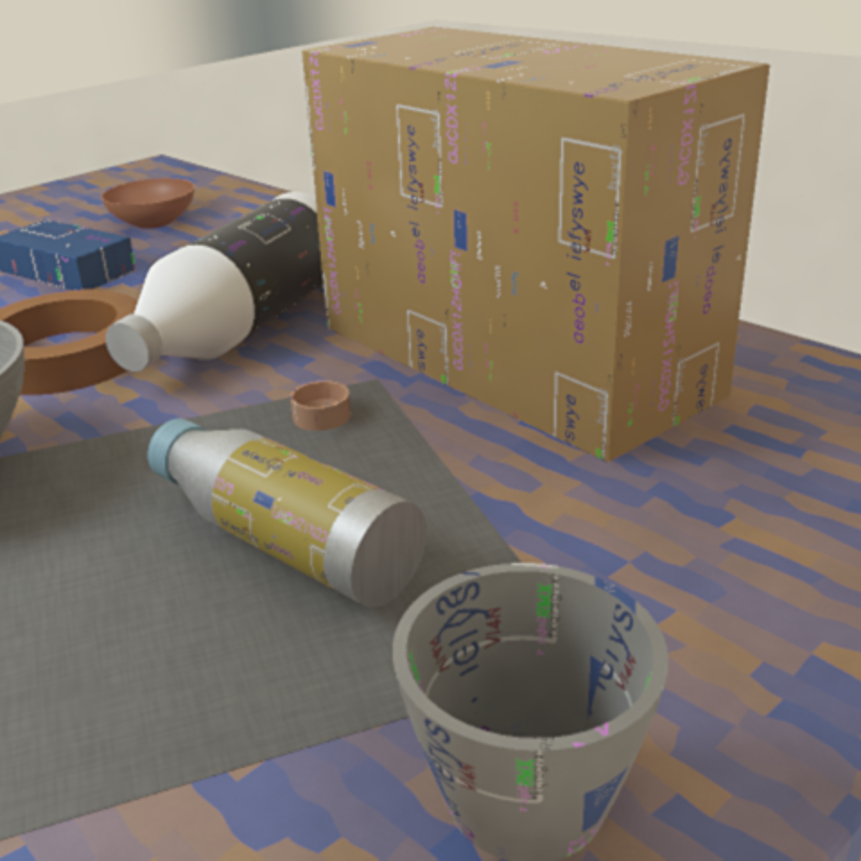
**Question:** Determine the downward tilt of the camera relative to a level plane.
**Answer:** ~30°

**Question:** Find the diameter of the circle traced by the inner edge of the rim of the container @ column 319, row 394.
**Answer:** ~2.9 centimetres

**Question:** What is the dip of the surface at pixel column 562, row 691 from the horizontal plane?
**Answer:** ~76°

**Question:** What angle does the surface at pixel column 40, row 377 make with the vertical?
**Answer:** ~0°

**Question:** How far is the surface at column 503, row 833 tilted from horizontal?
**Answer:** ~75°

